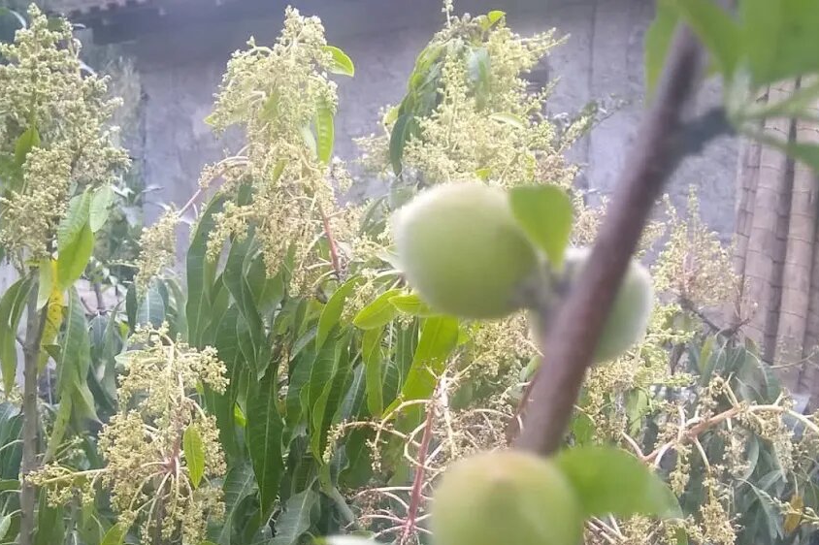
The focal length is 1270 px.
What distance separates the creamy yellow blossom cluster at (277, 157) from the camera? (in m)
1.39

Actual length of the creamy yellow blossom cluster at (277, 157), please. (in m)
0.29

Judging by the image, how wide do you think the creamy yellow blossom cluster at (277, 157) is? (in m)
0.15

